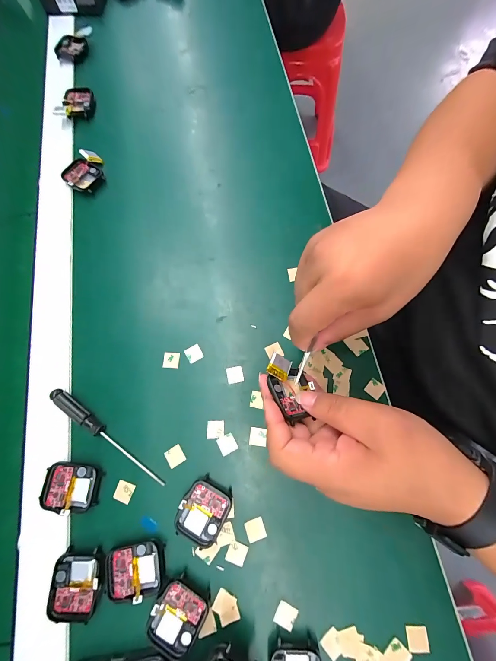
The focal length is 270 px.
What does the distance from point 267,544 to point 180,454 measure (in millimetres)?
103

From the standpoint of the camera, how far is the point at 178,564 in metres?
0.222

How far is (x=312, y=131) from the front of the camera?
4.530 ft

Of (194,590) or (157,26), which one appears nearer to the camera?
(194,590)

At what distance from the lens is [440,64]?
1.748 metres

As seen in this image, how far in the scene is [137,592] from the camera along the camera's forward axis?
0.212 meters

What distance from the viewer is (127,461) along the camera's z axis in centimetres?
24.5

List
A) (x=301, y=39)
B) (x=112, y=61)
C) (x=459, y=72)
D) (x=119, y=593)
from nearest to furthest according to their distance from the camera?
1. (x=119, y=593)
2. (x=112, y=61)
3. (x=301, y=39)
4. (x=459, y=72)

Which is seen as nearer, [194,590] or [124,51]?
[194,590]

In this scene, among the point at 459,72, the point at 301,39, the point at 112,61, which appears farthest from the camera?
the point at 459,72

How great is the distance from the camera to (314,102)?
4.364 ft

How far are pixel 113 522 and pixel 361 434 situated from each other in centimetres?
21.7

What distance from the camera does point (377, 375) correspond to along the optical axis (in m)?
0.264

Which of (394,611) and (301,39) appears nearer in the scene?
(394,611)

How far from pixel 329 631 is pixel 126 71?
2.281 ft

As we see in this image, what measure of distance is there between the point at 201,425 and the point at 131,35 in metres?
0.600

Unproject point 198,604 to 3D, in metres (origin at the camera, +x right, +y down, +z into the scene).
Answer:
(-0.038, 0.211, 0.210)

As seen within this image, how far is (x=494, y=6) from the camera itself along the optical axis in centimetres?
163.2

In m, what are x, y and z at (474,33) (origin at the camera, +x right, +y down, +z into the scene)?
(1.387, -1.821, 1.671)

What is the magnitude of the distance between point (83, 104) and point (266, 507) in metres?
0.528

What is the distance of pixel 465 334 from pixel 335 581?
9.34 inches

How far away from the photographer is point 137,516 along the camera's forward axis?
23.3cm

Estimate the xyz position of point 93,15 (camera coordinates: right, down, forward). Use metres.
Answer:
(-0.246, -0.504, 0.436)
